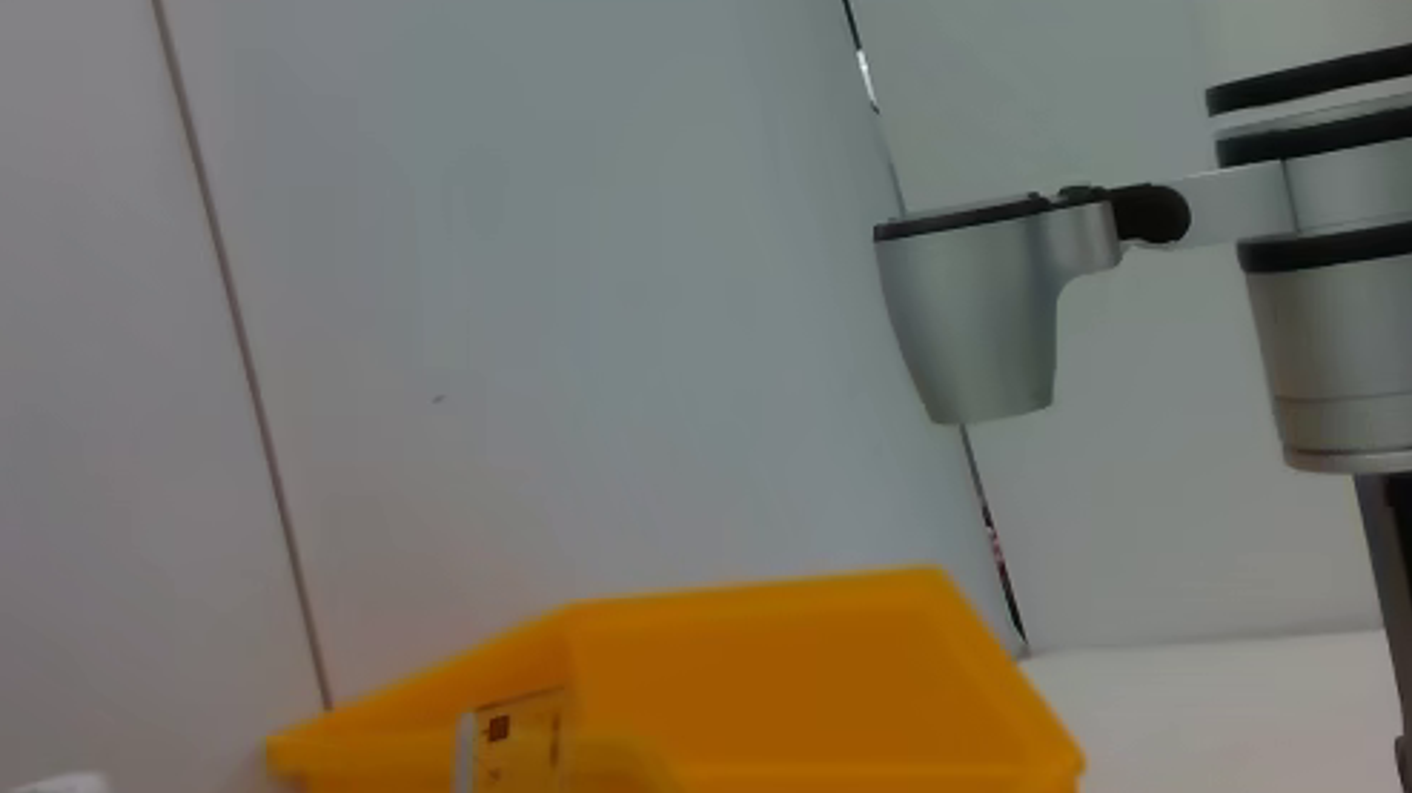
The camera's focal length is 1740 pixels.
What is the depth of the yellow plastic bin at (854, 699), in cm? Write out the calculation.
Real size ≈ 22.8 cm
Opposite edges: (370, 698), (1038, 698)
Apparent size = 1038 − 370 = 668 px
Distance = focal length × real size / apparent size = 1740 × 22.8 / 668 = 59.4 cm
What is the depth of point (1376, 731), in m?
0.66
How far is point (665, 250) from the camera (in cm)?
77.6
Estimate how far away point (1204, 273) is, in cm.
81.7
